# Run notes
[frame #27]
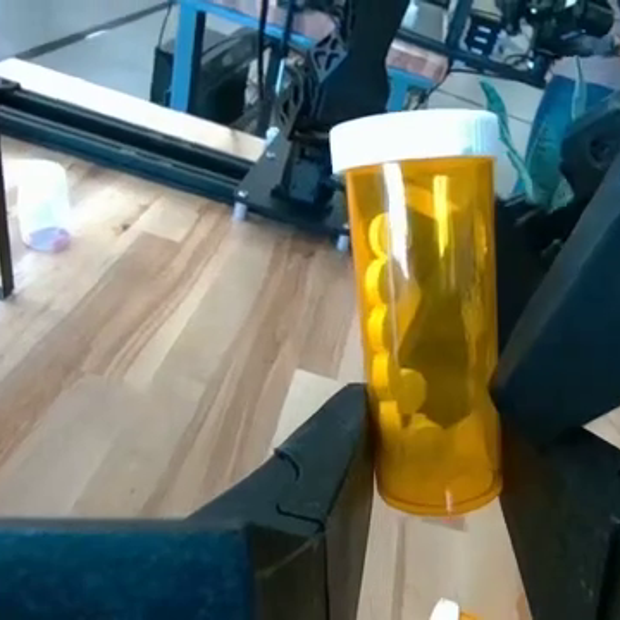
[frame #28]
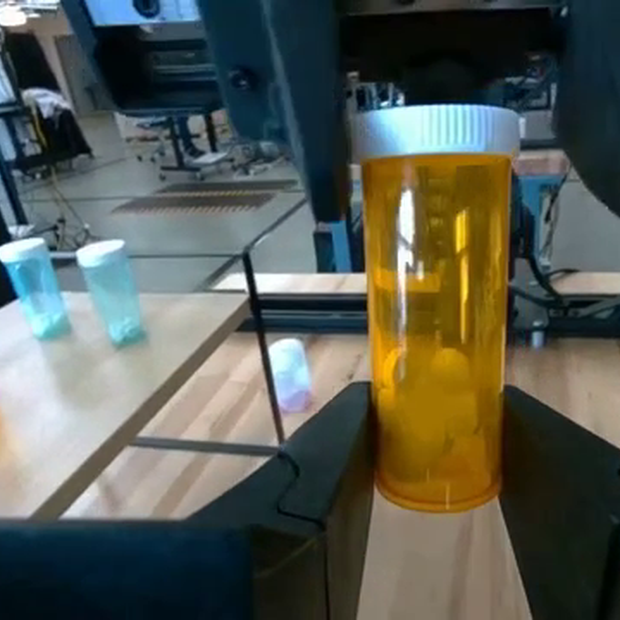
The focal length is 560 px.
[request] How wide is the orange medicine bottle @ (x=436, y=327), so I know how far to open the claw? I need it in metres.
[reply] 0.023
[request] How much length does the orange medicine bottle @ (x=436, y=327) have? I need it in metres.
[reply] 0.065
